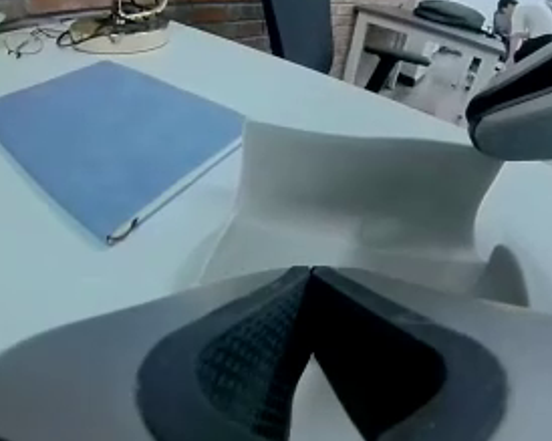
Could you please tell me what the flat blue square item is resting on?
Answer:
The flat blue item is resting on a white table.
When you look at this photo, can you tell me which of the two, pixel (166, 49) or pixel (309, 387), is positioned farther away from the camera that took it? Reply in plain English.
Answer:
Comparing pixel (309, 387) and pixel (166, 49), the more distant object is pixel (166, 49).
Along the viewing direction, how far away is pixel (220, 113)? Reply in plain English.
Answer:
The camera sees pixel (220, 113) at a depth of 245mm.
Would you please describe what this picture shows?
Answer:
A dark two-fingered gripper is held over a white table with a curved white object and a flat blue square item on it, with a brick wall and some furniture in the background.
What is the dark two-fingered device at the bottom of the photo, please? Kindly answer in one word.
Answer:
Gripper
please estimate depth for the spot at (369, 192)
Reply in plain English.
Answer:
The depth of the spot at (369, 192) is 159mm.
